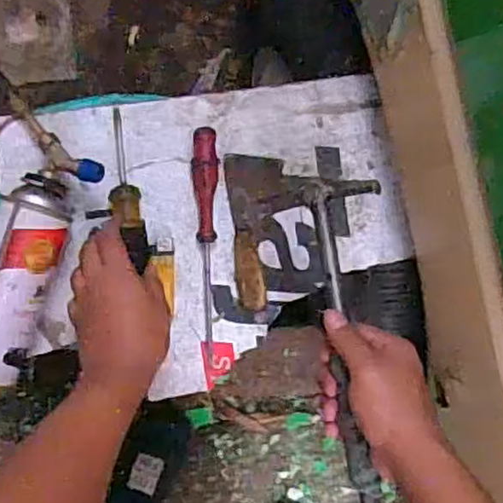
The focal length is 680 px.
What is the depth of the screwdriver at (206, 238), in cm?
65.4
